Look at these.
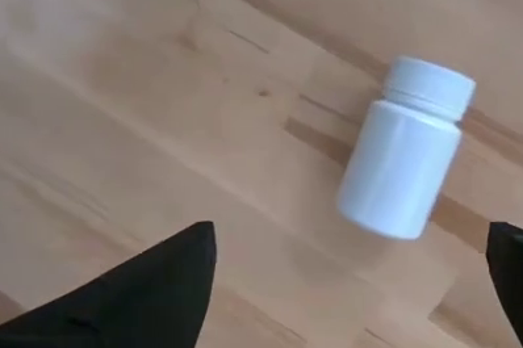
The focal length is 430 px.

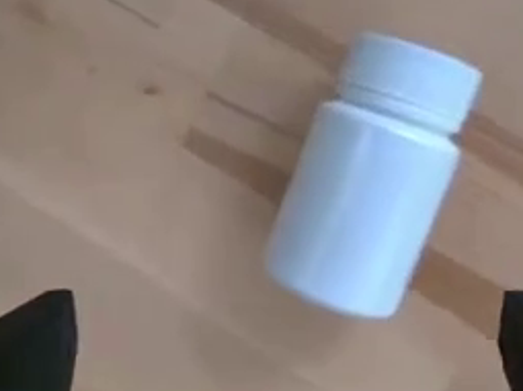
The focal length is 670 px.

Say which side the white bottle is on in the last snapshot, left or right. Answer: right
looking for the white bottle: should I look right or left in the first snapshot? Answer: right
